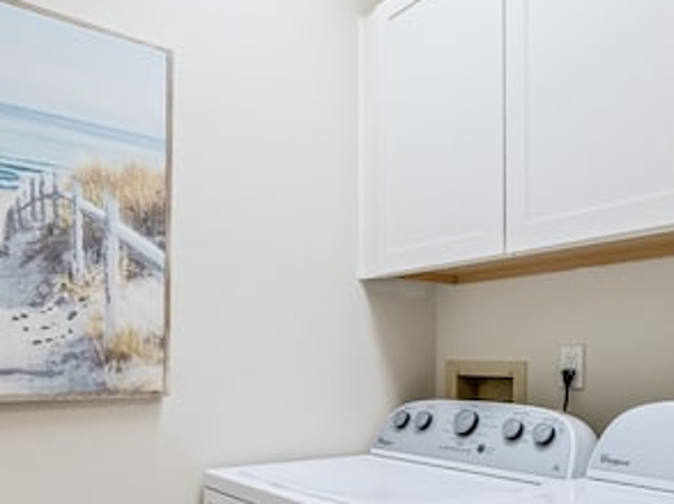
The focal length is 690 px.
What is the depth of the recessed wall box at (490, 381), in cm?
196.5
